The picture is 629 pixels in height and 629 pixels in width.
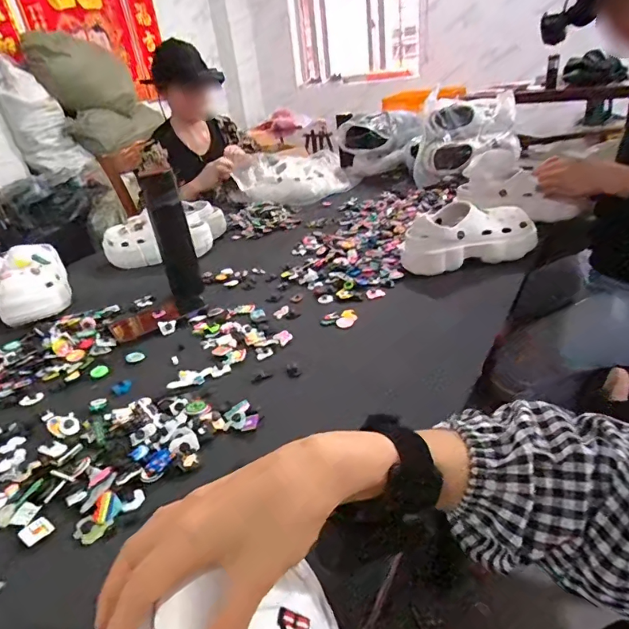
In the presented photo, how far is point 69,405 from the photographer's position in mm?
593

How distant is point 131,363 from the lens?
0.667 meters

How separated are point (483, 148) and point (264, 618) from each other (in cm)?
122.6

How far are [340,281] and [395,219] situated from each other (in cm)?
36.0

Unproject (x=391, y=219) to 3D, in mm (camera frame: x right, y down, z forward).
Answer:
(190, -232, 1090)

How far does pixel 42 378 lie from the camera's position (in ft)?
2.134

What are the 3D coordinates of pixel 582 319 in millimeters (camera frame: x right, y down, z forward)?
(623, 12, 1039)

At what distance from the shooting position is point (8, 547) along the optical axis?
41.3 cm

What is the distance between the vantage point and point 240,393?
22.07 inches

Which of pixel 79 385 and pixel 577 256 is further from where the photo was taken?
pixel 577 256

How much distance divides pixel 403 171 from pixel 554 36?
60.9cm

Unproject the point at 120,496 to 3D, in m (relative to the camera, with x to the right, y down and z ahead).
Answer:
(-0.195, 0.183, 0.445)

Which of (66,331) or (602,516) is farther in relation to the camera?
(66,331)

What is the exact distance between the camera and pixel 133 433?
20.48 inches

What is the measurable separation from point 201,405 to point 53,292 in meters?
0.476

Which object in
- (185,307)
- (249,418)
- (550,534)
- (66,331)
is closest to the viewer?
(550,534)

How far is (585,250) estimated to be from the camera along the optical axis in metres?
1.045

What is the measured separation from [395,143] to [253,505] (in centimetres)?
137.0

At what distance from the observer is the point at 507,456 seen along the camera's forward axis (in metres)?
0.262

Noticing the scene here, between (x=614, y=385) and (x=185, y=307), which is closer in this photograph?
(x=185, y=307)

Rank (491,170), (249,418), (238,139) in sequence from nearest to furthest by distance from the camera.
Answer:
(249,418), (491,170), (238,139)

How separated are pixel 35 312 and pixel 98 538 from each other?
54.6 centimetres

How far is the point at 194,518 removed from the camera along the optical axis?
0.771 feet
